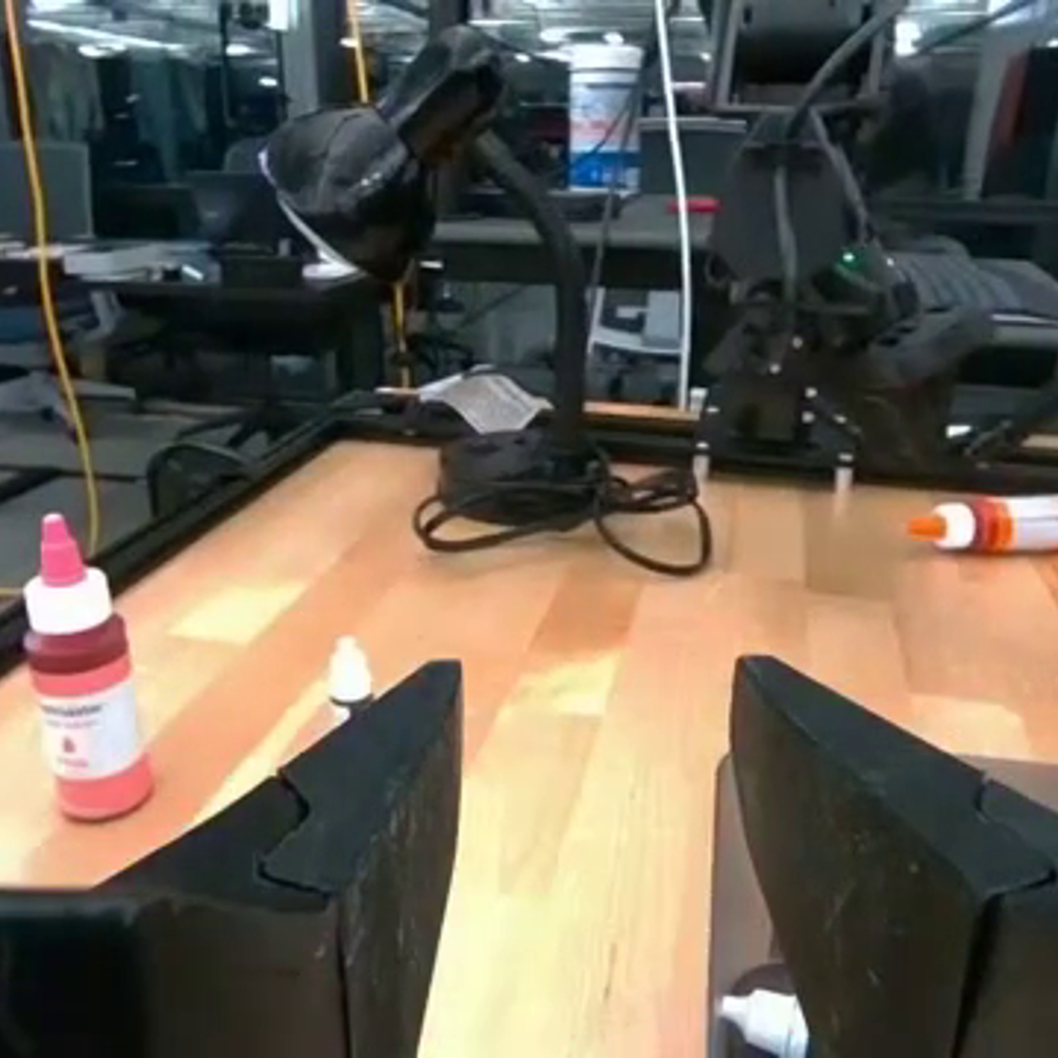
[request] Assuming identical actual sizes, which would cover more pixels: the red bottle seen at (77, 656) or the black lamp seen at (351, 157)?
A) the red bottle
B) the black lamp
[reply] A
[request] Would cropping away the right half of this picture keep the red bottle seen at (77, 656) in view?
A) no
B) yes
[reply] B
[request] If the lens is focused on the black lamp seen at (351, 157), should I tell the photographer to turn the focus farther or nearer to sharpen the red bottle seen at (77, 656)?
A) farther
B) nearer
[reply] B
[request] Reading this photo right to left, which comes first, the black lamp seen at (351, 157) or the red bottle seen at (77, 656)?
A) the black lamp
B) the red bottle
[reply] A
[request] To push the black lamp seen at (351, 157) off the farther of the photo's left and right edges, which side of it do I poke, right or left?
A) left
B) right
[reply] A
